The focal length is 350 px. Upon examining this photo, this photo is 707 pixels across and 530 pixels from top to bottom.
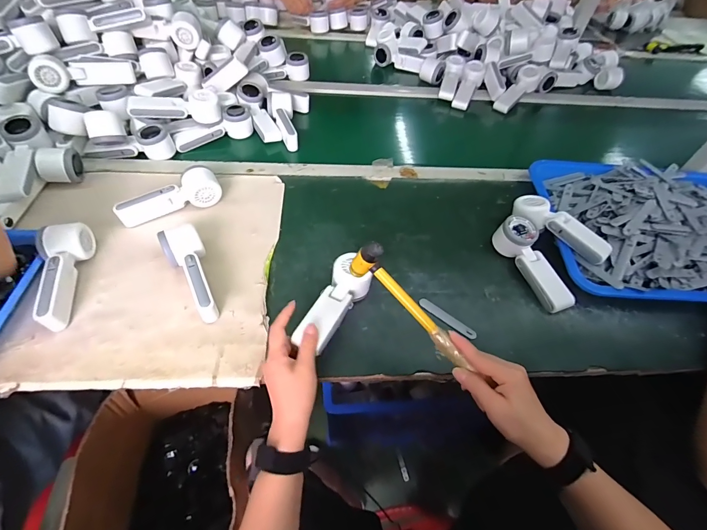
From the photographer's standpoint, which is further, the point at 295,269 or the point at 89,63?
the point at 89,63

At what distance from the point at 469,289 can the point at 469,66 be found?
2.399 ft

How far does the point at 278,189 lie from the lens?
67.1cm

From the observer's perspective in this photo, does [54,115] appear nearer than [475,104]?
Yes

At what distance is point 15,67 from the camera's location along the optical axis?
665mm

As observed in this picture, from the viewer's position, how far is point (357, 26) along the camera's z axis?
3.879ft

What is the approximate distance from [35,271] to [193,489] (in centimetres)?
62.1

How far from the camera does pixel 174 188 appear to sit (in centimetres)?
60.0

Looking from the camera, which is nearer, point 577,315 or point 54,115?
point 577,315

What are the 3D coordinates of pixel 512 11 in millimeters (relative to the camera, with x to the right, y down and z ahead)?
(488, -780, 1064)

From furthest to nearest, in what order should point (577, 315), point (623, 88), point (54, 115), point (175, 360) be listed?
1. point (623, 88)
2. point (54, 115)
3. point (577, 315)
4. point (175, 360)

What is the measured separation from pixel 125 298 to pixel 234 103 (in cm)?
50.2

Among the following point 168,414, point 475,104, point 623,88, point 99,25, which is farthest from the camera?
point 623,88

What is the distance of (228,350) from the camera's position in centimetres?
47.6

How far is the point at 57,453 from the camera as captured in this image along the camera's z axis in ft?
1.909

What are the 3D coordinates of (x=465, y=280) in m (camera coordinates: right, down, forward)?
(0.187, 0.026, 0.579)

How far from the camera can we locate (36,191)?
62.4 centimetres

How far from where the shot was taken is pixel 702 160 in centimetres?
80.8

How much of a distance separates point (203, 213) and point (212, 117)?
0.249 meters

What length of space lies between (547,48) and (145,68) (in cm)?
107.8

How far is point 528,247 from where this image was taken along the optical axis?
58.8 cm

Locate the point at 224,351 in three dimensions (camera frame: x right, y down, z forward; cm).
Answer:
(-17.7, 11.9, 47.6)

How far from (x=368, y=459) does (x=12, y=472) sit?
2.803 feet
